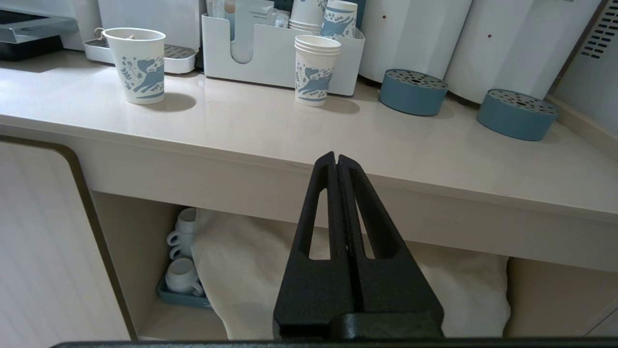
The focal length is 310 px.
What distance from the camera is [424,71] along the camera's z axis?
0.635m

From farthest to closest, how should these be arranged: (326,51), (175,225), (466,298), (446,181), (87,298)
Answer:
(175,225) > (466,298) > (87,298) > (326,51) > (446,181)

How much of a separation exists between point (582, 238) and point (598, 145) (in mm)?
245

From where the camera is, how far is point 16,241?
0.492m

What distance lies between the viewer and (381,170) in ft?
1.277

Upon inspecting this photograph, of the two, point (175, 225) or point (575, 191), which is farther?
point (175, 225)

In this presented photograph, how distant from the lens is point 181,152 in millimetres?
383

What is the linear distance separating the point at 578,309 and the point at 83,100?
853mm

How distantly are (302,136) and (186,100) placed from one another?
19.3 cm

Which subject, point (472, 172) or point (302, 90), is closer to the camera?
point (472, 172)

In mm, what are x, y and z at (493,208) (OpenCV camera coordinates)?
(230, 40, 395)

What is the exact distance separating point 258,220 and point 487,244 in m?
0.441

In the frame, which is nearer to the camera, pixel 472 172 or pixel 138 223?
pixel 472 172

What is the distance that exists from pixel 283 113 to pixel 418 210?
243 millimetres

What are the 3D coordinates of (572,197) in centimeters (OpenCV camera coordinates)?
(33.2, 2.7, 39.8)

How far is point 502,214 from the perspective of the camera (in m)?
0.400

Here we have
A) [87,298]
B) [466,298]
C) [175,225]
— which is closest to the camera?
[87,298]

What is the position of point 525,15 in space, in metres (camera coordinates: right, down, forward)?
(0.368, -0.274, 0.540)

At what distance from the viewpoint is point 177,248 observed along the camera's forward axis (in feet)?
2.431

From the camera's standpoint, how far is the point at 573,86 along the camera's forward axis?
2.278 ft

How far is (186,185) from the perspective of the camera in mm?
416

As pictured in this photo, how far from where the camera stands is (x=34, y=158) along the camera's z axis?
0.400 metres

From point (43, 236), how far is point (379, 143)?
526mm
